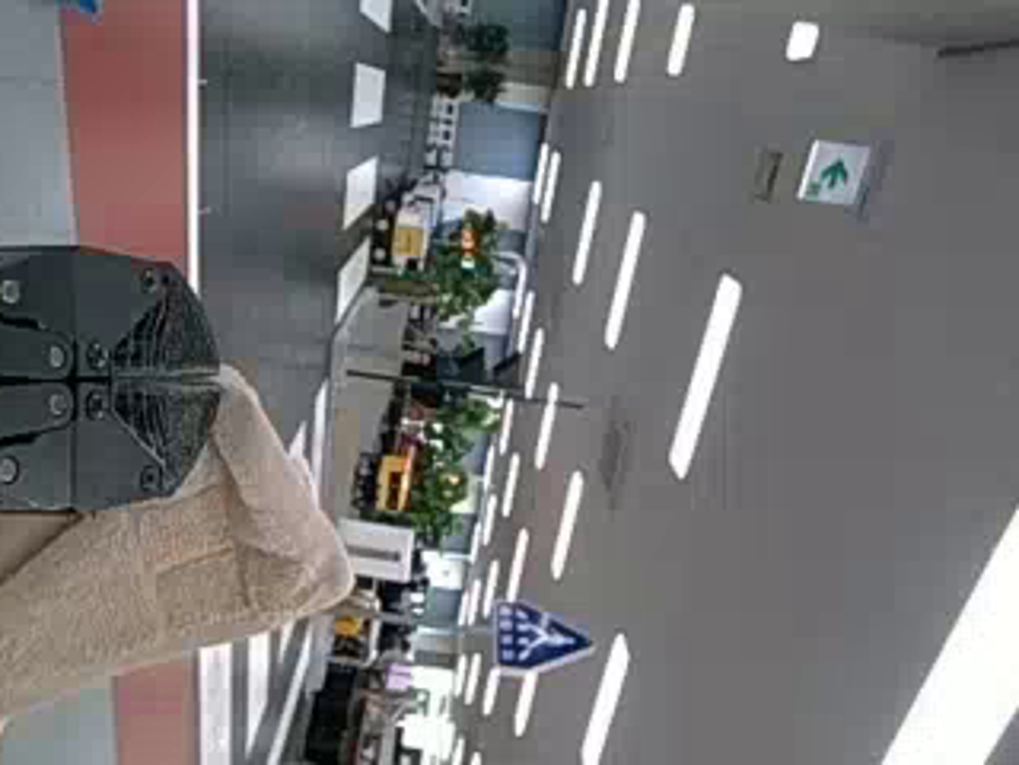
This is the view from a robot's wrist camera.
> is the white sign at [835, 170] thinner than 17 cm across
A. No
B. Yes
A.
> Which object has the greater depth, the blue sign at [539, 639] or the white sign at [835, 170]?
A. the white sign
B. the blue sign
B.
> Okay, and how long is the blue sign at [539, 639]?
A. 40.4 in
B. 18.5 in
B.
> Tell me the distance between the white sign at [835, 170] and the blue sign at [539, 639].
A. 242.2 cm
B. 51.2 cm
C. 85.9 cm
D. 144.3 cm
A.
